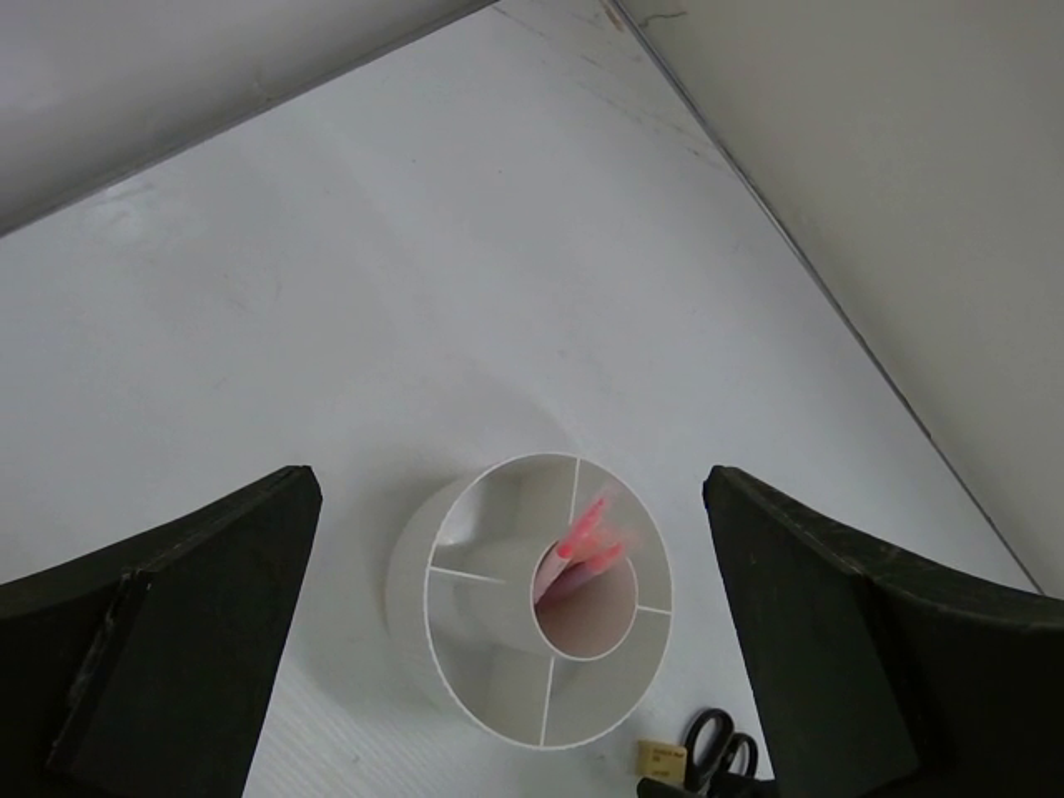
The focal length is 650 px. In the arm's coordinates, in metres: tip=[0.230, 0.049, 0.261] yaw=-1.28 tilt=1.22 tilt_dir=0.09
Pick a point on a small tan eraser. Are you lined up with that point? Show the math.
Small tan eraser: at (662, 760)
Going straight down, the gripper lands at: (311, 550)
Offset right in the image ~ 0.237 m
Offset up in the image ~ -0.133 m
Image right, in the arm's axes = (cos(yaw), sin(yaw)) = (cos(-1.28), sin(-1.28)) = (0.287, -0.958)
Image up, in the arm's axes = (-sin(yaw), cos(yaw)) = (0.958, 0.287)
Move = offset right * image right + offset up * image up = 0.237 * (0.287, -0.958) + (-0.133) * (0.958, 0.287) = (-0.059, -0.265) m
New position = tip + move = (0.230, 0.049) + (-0.059, -0.265) = (0.171, -0.216) m
Distance to move = sqrt((-0.059)**2 + (-0.265)**2) = 0.271 m
Lined up (within 0.02 m)? 0.271 >= 0.02, so no
